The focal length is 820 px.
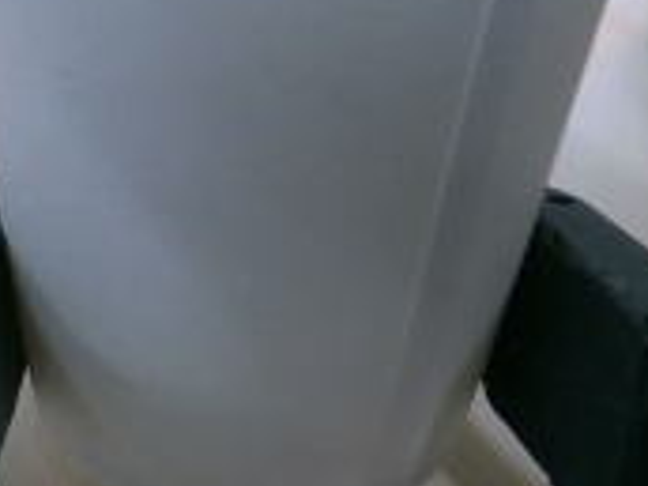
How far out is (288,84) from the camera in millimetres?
52

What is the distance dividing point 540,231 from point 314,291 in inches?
1.29

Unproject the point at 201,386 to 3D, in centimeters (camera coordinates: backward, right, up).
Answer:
(-7.2, -1.1, -1.3)

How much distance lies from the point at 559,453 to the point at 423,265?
0.031 meters

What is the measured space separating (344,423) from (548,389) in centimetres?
2.3

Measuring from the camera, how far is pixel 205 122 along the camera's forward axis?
0.054 m

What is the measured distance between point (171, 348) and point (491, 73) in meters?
0.034

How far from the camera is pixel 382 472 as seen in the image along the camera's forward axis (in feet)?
0.285

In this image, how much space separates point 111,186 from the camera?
2.31 inches

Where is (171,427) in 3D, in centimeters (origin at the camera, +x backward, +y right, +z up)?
(-7.7, -1.4, -1.7)

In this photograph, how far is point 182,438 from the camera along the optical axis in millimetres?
78

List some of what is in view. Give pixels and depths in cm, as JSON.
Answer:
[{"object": "cup", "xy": [261, 111], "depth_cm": 5.3}]

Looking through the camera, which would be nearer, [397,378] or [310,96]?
[310,96]

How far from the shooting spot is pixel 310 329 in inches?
2.65

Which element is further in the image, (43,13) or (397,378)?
(397,378)

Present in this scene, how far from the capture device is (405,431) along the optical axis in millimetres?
83

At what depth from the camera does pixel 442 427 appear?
0.090 metres
